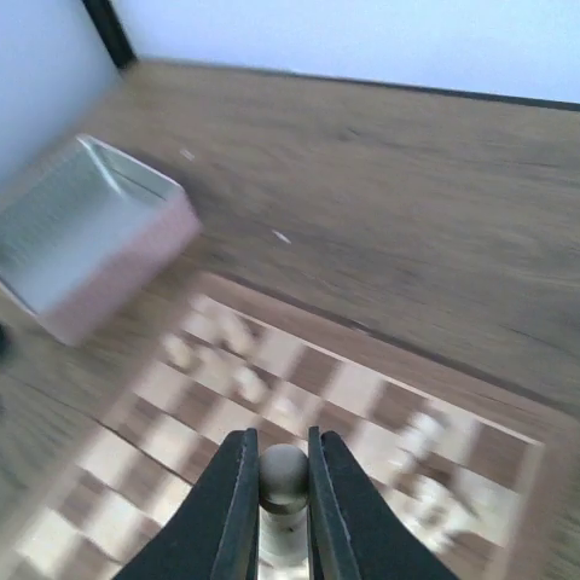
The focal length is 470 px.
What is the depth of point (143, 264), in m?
0.430
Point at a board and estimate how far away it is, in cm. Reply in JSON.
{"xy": [506, 447], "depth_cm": 27.1}
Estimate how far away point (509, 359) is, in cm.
32.6
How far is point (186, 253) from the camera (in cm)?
45.0
